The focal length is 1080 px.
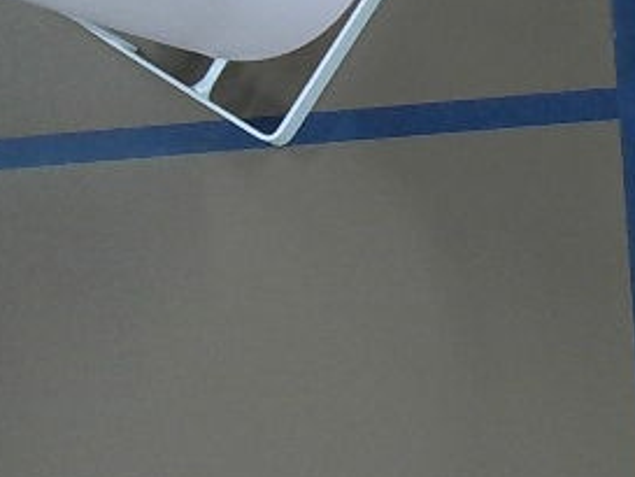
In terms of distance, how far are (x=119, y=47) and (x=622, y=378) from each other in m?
0.189

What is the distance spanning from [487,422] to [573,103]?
0.103m

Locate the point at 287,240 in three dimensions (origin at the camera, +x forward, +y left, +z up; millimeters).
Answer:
(348, 9, -1)

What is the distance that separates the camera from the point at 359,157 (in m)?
0.344

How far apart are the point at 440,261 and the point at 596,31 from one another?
0.086 m

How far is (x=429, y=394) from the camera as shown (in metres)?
0.337

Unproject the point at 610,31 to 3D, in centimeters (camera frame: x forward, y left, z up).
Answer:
(32.8, -9.0, 6.4)

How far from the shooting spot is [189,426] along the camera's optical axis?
35.3cm

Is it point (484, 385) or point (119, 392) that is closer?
point (484, 385)

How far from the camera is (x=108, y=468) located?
0.358 metres

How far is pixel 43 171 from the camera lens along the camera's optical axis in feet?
1.199

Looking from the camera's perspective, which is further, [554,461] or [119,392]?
[119,392]

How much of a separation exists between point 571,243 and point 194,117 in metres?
0.126

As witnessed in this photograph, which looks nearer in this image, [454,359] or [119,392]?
[454,359]

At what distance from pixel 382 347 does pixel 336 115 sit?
2.95 inches

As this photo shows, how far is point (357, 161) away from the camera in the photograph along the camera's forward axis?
1.129ft

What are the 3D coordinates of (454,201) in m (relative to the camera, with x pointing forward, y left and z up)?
(0.337, -0.043, 0.012)

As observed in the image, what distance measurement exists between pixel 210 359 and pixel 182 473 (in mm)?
38

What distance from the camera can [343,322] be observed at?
0.343 metres

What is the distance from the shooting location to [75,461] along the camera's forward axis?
1.184 ft

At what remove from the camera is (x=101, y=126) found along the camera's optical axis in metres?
0.362
